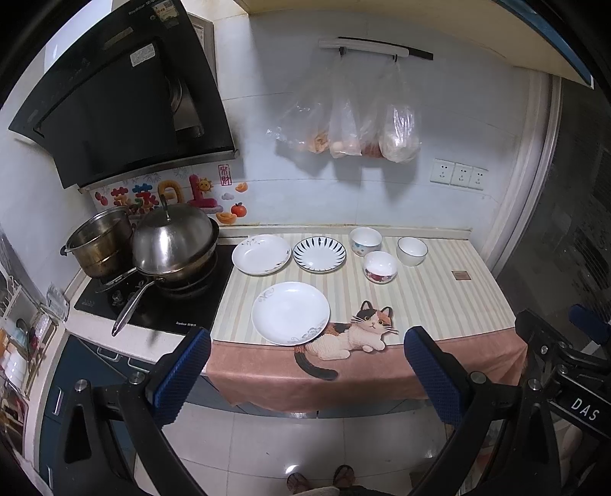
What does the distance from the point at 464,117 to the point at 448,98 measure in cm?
8.7

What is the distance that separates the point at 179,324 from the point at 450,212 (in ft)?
3.284

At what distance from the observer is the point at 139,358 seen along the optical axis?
46.4cm

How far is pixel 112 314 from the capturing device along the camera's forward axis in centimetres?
53.9

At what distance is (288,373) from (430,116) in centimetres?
80.8

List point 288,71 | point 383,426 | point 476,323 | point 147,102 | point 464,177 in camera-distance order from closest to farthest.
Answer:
point 147,102 < point 288,71 < point 476,323 < point 464,177 < point 383,426

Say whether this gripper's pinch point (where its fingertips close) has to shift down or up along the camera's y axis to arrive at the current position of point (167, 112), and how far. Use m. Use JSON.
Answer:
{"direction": "up", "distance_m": 0.347}

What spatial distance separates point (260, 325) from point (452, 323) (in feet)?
1.739

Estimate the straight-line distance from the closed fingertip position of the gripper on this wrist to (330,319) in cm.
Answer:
47.5

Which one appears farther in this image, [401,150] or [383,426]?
[383,426]

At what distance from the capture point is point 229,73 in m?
0.456

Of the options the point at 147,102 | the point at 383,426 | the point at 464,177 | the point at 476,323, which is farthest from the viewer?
the point at 383,426

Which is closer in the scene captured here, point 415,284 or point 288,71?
point 288,71

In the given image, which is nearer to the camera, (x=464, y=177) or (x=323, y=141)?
(x=323, y=141)

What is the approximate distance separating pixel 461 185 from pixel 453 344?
56.4 centimetres

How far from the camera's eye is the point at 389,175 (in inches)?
27.51

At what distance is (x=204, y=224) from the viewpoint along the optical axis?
0.601 m

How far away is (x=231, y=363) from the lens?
483 mm

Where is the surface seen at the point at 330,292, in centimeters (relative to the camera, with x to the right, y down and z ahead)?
(6.0, 8.8, 65.8)

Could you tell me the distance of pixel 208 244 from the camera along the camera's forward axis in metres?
0.589

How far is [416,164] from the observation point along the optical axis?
26.09 inches

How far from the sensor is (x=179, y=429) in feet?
2.790

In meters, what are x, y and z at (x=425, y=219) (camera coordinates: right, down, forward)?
(0.450, -0.159, 0.816)

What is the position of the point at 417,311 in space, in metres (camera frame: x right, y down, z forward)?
(0.304, 0.143, 0.598)

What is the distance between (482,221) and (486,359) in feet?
2.008

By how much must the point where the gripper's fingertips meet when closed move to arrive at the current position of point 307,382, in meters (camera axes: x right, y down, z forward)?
(-0.003, 0.232, 0.332)

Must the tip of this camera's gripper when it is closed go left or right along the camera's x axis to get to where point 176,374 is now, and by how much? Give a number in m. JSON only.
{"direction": "left", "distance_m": 0.054}
